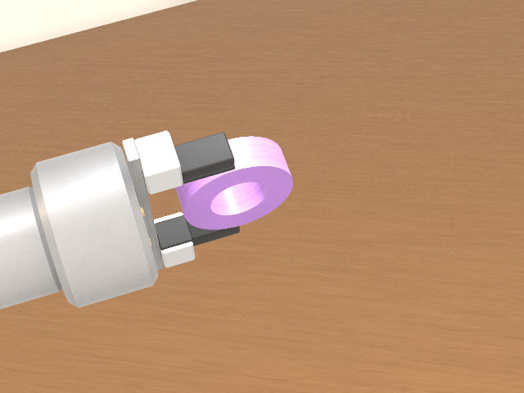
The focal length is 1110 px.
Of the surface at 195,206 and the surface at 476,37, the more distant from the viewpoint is the surface at 476,37.
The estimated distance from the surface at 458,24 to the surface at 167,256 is 3.14m.
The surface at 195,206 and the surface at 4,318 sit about 1.90m from each other.
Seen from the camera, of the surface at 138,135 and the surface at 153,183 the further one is the surface at 138,135.
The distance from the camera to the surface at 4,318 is 2.40m.
